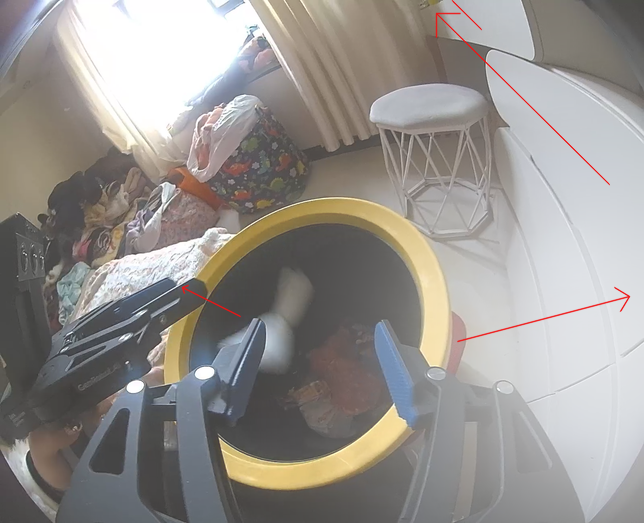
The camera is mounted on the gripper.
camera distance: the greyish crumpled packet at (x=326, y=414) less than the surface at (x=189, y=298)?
No
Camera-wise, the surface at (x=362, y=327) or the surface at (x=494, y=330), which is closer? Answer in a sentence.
For the surface at (x=362, y=327) versus the surface at (x=494, y=330), closer to the camera is the surface at (x=362, y=327).
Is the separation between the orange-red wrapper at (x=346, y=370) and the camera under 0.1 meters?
No
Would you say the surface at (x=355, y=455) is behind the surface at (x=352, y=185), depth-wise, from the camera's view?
No
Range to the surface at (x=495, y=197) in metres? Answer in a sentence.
The distance between the camera and the surface at (x=495, y=197) comes out to 0.593 meters.
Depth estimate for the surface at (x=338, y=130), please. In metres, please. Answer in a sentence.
The distance from the camera to the surface at (x=338, y=130) is 1.126 meters.
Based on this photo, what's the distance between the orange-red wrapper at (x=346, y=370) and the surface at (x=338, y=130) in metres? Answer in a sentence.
The distance from the orange-red wrapper at (x=346, y=370) to the surface at (x=338, y=130) is 1.155 meters.
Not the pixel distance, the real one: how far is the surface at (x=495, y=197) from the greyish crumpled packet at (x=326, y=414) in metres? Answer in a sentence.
distance from the surface at (x=495, y=197) to the greyish crumpled packet at (x=326, y=414) is roughly 0.728 meters
